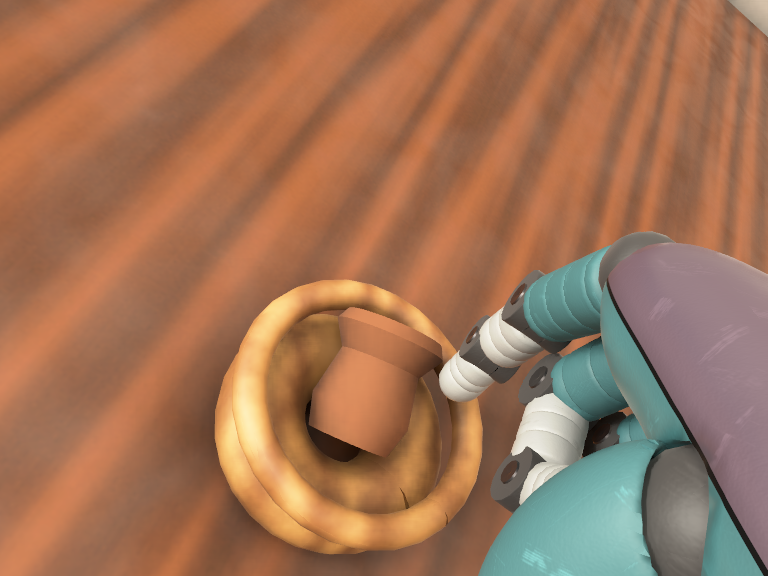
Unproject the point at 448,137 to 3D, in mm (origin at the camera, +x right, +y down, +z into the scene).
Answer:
(33, -77, 367)

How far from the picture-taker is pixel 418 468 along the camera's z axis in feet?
0.755

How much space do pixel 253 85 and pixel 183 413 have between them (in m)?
0.153

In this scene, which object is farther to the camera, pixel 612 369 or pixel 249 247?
pixel 249 247

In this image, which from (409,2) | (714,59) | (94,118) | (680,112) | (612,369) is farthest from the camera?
(714,59)

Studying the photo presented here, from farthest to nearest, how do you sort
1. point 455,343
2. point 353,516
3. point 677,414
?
point 455,343
point 353,516
point 677,414

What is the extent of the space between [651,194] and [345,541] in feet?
1.090

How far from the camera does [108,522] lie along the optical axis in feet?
0.663

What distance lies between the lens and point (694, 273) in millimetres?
116

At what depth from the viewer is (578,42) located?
49.3 cm

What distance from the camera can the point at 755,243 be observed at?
48.8 centimetres

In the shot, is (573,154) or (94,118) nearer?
(94,118)

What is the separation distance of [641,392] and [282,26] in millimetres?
285

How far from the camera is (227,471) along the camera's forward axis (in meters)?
0.212

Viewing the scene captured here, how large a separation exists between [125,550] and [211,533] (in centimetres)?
2.5

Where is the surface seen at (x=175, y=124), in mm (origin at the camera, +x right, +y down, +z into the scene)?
(-81, -64, 281)

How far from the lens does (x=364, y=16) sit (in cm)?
37.9

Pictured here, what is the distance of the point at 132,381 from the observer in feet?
0.736

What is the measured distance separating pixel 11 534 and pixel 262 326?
3.34 inches

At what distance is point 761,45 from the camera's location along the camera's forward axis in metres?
0.689

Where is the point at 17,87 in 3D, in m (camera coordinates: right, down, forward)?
(-0.128, -0.070, 0.252)

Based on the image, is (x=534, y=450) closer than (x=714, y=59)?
Yes

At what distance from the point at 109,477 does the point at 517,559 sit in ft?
0.477
